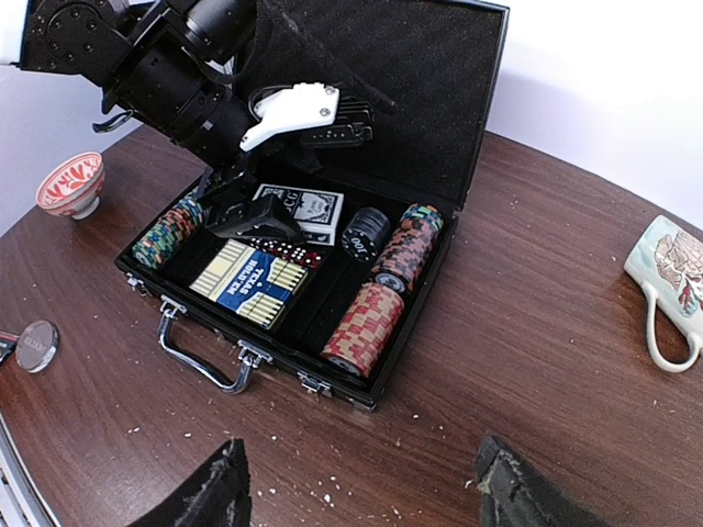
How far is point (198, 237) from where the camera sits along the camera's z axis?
364mm

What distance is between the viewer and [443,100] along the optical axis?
0.327 m

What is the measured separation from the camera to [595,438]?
23.9 centimetres

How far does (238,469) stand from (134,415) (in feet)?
0.826

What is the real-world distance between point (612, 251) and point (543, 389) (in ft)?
0.678

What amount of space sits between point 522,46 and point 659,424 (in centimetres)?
47.4

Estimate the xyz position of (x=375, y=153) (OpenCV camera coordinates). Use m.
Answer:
(0.019, -0.113, 0.380)

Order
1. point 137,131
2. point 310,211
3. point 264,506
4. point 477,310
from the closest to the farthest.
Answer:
point 264,506
point 477,310
point 310,211
point 137,131

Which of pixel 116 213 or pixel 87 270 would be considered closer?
pixel 87 270

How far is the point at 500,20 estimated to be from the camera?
264 millimetres

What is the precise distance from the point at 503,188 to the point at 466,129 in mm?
136

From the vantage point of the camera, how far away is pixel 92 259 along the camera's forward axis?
14.92 inches

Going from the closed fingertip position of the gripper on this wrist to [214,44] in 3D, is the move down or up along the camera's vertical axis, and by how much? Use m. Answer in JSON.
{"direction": "up", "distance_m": 0.196}

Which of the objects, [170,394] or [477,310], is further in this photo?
[477,310]

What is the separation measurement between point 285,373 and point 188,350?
0.308 ft

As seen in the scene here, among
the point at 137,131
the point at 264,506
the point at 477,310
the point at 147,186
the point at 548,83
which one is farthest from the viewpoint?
the point at 137,131

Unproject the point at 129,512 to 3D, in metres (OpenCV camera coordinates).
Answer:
(-0.180, 0.198, 0.208)

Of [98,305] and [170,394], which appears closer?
[170,394]

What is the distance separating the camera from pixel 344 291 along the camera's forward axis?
1.072 ft

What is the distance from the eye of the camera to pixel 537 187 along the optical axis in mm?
438

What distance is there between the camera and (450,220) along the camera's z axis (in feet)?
1.163

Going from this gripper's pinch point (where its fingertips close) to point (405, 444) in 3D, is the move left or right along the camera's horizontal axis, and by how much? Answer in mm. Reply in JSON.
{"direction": "right", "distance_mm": 35}

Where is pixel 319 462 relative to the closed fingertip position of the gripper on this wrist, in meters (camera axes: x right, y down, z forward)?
(-0.029, 0.093, 0.153)

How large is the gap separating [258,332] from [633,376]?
336 mm

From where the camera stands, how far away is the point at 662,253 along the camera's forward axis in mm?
278

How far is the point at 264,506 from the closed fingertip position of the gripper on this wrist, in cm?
19.2

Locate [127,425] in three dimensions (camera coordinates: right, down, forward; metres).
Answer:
(-0.196, 0.141, 0.256)
